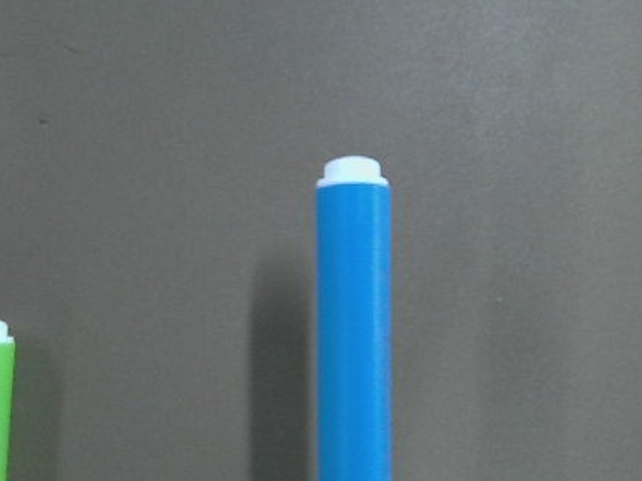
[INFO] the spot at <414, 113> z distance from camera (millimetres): 182
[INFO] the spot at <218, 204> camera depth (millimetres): 177
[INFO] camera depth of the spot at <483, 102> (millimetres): 183
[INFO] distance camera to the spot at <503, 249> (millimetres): 180
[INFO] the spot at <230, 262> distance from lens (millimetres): 176
